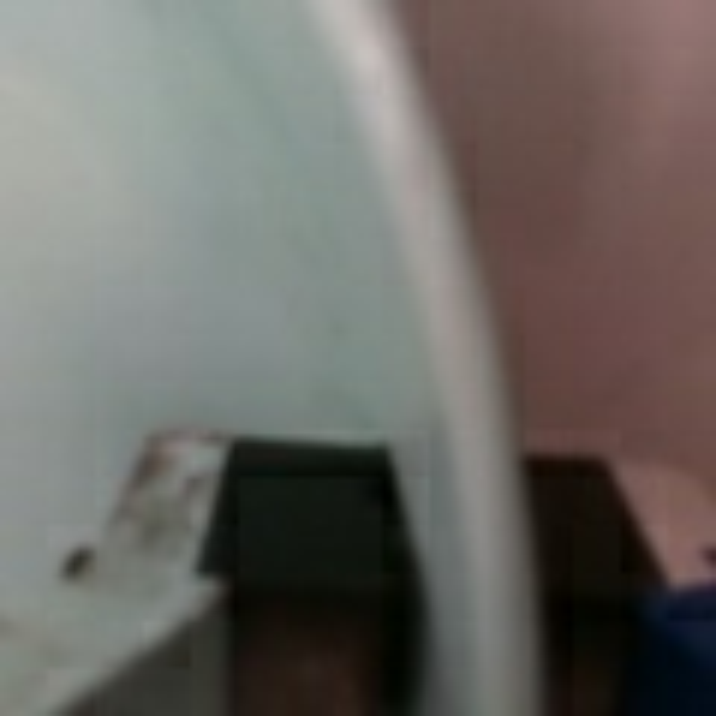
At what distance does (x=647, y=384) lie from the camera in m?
0.09

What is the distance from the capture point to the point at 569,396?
86 millimetres

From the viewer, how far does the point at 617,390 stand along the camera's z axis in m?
0.09

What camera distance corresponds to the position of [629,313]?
86mm

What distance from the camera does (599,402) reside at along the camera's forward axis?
8.6cm
